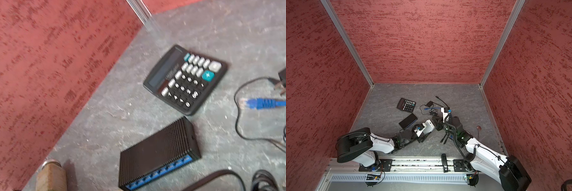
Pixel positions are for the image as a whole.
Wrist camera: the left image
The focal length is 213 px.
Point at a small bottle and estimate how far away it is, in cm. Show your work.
Position in the image: (49, 188)
Opposite edges: (35, 185), (67, 189)
Apparent size = sqrt((67 - 35)^2 + (189 - 185)^2) = 32 px
Physical size: about 6.5 cm
Depth = focal length * physical size / apparent size = 213 * 6.5 / 32 = 43.3 cm
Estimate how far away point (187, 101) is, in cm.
38.5
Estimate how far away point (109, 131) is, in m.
0.512
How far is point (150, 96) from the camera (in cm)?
49.7
